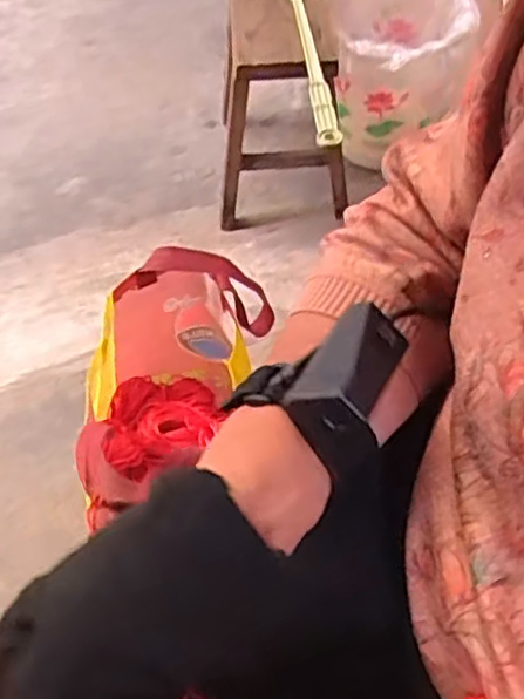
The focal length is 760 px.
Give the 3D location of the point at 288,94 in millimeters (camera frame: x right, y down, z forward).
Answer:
(45, -427, 1389)

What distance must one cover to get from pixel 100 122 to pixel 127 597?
1.269 m

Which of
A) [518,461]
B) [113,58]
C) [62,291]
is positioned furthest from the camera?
[113,58]

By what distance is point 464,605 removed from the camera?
0.317 meters

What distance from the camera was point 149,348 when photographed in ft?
2.986

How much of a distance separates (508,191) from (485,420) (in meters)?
0.082

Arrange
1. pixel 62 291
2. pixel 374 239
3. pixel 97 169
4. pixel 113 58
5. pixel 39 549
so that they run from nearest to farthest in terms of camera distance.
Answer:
pixel 374 239 → pixel 39 549 → pixel 62 291 → pixel 97 169 → pixel 113 58

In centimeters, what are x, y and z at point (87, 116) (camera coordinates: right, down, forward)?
(-31.4, -40.7, 143.8)

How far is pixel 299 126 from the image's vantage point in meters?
1.373

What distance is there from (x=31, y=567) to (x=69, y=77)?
96.6 centimetres

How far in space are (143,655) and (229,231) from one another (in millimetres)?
1032

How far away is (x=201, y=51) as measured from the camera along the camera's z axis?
1509 mm

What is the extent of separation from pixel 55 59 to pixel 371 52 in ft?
2.241

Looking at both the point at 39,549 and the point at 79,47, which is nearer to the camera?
the point at 39,549

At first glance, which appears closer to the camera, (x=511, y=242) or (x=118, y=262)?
(x=511, y=242)

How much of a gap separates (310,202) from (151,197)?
26.6 cm

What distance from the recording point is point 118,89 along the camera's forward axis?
4.856 ft

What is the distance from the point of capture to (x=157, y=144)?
1400mm

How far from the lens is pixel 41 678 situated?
0.849 ft

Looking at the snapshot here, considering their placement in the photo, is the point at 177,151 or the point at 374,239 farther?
the point at 177,151

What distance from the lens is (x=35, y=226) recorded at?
132.9 cm

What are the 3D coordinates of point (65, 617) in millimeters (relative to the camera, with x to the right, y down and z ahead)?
(-73, 98, 266)

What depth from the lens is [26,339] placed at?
1158mm
